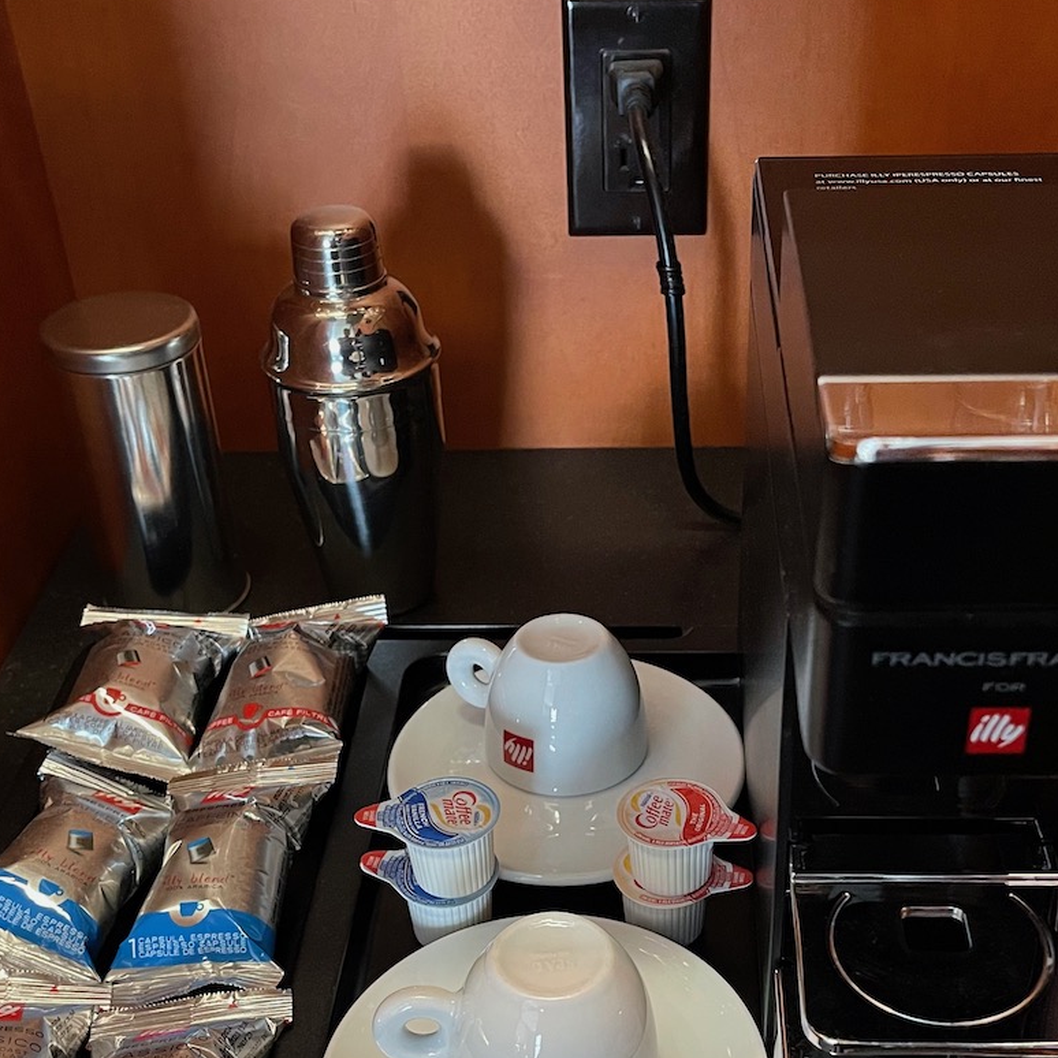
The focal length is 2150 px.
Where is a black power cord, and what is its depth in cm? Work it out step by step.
Location: (671, 280)
Opposite edges: (630, 59), (704, 510)
Span in the image = sqrt((704 - 630)^2 + (510 - 59)^2) = 457 px
Physical span: about 17.7 cm
Distance from the camera = focal length * physical span / span in the image = 2150 * 17.7 / 457 = 83.3 cm
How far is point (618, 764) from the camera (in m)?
0.738
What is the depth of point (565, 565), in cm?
87.0
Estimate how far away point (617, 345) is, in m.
0.920
